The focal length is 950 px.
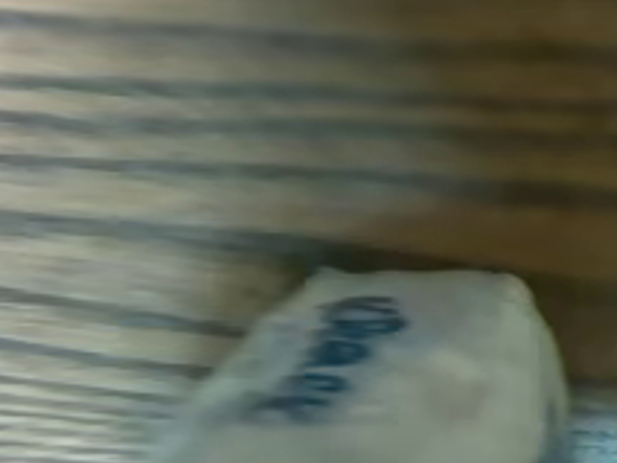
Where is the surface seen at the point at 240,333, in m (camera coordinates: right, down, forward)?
(-0.007, 0.011, 0.105)

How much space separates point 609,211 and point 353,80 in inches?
1.10

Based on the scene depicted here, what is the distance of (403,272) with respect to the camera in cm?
9.6

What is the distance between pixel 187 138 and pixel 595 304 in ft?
0.146

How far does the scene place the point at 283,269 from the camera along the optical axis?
0.331ft

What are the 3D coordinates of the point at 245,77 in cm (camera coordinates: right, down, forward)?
(-0.6, -1.5, 9.6)

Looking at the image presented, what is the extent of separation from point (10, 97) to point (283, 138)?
0.094 feet

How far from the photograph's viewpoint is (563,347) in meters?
0.094

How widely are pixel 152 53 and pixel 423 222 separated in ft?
0.102

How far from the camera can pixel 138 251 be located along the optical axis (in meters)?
0.105

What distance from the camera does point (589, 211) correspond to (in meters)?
0.090

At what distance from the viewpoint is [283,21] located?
0.306 feet

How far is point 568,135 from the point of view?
0.290ft

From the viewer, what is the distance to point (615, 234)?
0.090m

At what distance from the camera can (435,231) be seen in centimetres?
9.5

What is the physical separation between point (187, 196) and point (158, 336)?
0.055 feet

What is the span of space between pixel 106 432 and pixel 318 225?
0.037 meters

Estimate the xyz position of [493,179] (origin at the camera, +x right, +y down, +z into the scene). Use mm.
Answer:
(18, -5, 92)
